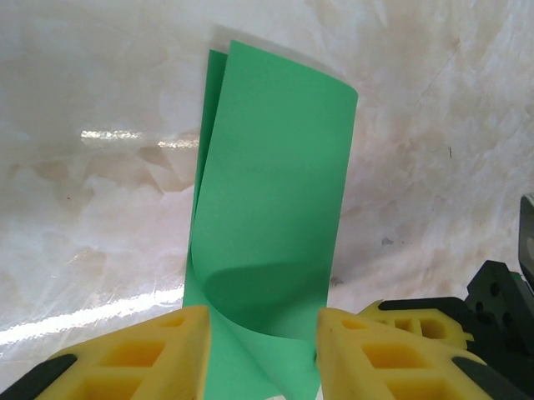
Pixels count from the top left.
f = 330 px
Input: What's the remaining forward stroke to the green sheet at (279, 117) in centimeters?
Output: 9.7 centimetres
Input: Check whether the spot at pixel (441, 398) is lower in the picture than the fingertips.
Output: Yes
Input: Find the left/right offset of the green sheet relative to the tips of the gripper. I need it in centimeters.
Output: Right by 0.7 centimetres
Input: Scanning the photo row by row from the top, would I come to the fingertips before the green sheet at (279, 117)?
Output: No
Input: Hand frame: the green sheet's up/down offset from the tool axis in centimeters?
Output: Up by 3.8 centimetres
